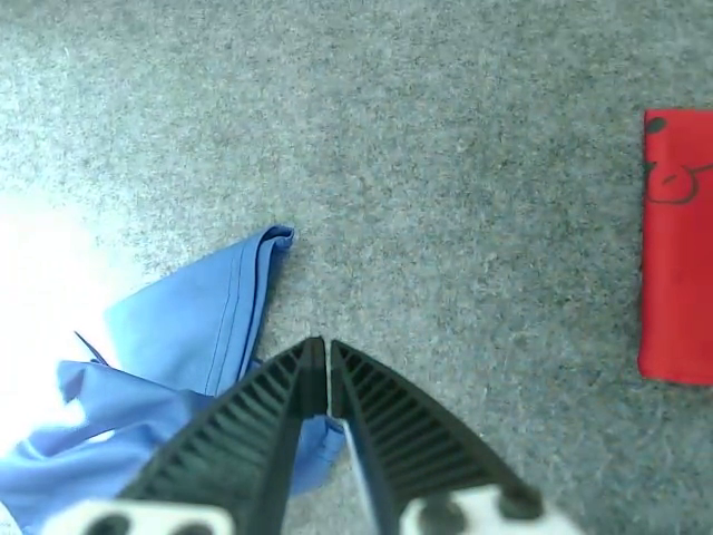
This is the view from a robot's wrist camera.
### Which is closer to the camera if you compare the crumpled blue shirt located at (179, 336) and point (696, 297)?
point (696, 297)

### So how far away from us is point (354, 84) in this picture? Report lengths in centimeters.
31.8 centimeters

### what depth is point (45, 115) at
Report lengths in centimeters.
34.7 centimeters

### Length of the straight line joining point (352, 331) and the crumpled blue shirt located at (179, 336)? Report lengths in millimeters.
105 millimeters

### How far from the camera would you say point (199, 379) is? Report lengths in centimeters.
30.1 centimeters

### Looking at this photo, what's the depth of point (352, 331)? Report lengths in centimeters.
30.3 centimeters

